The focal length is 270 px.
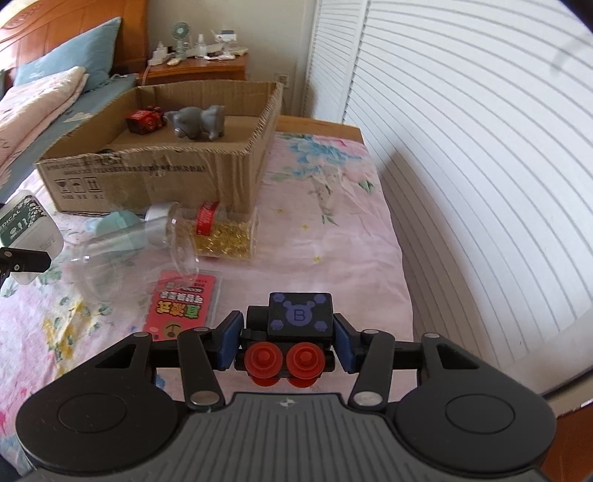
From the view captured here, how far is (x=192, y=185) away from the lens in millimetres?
220

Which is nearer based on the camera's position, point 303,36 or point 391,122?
point 391,122

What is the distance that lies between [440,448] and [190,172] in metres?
0.230

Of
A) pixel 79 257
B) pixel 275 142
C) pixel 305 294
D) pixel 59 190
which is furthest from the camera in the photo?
pixel 275 142

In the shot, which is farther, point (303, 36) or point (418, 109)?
point (303, 36)

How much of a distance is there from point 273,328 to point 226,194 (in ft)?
0.465

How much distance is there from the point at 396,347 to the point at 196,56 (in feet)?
4.746

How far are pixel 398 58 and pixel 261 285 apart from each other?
51.0 centimetres

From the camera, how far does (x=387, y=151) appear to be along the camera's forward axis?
0.519 metres

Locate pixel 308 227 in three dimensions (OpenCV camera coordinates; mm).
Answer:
(20, -25, 263)

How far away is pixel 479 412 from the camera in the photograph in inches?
1.72

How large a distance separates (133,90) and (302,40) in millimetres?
1210

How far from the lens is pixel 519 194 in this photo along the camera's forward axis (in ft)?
0.720

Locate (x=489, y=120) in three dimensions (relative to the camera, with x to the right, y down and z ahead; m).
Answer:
(0.248, -0.164, 0.243)

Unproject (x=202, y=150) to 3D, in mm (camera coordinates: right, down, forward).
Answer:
(-66, -80, 197)

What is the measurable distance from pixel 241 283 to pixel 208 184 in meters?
0.086

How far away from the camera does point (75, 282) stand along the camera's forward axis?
0.157 meters

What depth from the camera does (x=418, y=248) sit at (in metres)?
0.434

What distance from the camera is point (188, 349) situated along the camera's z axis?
0.079m

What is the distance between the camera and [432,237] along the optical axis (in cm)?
39.5

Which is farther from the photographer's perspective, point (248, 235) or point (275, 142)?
point (275, 142)

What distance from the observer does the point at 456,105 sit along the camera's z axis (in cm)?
29.6

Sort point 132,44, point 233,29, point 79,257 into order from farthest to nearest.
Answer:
point 233,29 > point 132,44 > point 79,257
